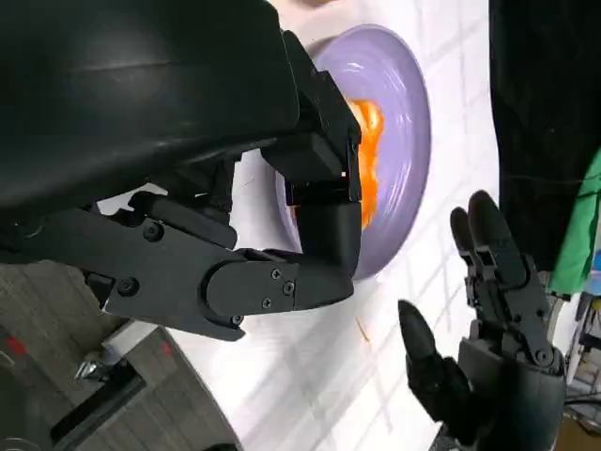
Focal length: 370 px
Compared with the spot at 449,427, is the spot at 378,168 farther from the camera? Answer yes or no.
Answer: Yes.
At what distance from the camera does the spot at 498,265 appear?
Answer: ~234 mm.
Checking: how far is the spot at 489,259 from my camera right now?
Answer: ~238 mm.
What distance is the spot at 431,378 from the camera at?
Answer: ~245 mm.
Estimate the distance from the camera to the spot at 483,282.
Answer: ~245 mm.
distance from camera to the spot at 498,350?
Answer: ~230 mm.
